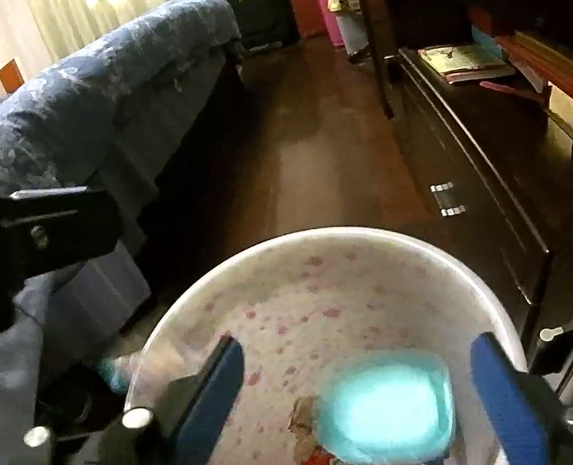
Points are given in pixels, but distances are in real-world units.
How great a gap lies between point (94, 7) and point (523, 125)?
10.737ft

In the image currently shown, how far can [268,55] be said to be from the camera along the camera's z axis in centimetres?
237.4

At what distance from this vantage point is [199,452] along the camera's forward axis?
0.257ft

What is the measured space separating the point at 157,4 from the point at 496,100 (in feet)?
9.452

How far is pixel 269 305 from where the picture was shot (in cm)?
28.3

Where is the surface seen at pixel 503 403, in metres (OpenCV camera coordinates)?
(0.052, 0.043, 0.078)

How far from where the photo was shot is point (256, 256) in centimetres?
25.8

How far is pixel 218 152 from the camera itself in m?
1.451

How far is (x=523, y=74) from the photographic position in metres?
0.477

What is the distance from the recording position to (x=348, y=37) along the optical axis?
5.767ft

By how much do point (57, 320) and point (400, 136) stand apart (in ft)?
2.999

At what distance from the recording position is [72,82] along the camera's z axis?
25.20 inches

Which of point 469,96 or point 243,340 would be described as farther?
point 469,96

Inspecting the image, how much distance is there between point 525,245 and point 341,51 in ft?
6.599

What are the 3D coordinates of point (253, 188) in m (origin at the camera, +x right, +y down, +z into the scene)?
(-0.102, -0.134, 1.175)

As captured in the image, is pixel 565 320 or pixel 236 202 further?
pixel 236 202

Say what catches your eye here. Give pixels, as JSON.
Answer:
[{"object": "blurred teal tub", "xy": [390, 415]}]

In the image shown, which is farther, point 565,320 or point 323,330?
point 323,330
